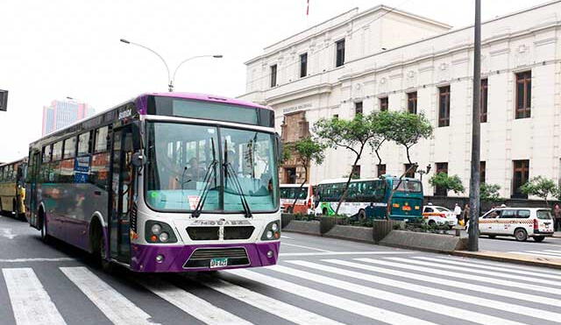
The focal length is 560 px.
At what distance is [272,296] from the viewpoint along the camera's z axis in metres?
8.52

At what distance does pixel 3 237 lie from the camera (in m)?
16.8

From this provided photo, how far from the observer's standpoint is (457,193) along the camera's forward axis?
3653 cm

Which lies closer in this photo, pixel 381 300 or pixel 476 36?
pixel 381 300

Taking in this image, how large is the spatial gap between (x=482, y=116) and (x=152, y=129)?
106 feet

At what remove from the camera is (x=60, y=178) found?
44.0ft

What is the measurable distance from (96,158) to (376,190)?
24.3 metres

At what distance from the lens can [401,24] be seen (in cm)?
4850

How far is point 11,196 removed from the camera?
2762 centimetres

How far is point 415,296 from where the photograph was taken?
891cm

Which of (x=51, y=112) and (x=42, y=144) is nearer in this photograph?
(x=42, y=144)

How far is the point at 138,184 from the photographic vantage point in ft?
27.6

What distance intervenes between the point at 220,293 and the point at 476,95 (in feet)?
39.1

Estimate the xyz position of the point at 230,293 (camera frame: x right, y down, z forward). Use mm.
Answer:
(-771, 2034, 8656)

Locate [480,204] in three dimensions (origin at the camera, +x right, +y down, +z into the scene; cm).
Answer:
(1281, 269, 3556)

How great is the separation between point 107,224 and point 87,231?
56.4 inches

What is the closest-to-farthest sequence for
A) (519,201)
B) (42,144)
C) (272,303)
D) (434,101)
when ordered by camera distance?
(272,303), (42,144), (519,201), (434,101)

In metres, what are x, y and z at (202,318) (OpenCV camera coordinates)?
(-0.98, 1.94, 6.91)

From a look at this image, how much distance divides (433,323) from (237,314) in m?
2.48

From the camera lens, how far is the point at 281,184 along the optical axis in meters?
53.1

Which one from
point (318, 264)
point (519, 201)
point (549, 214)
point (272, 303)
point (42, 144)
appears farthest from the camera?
point (519, 201)

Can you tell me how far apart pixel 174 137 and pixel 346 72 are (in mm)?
41291

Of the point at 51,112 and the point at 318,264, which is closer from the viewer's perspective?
the point at 318,264
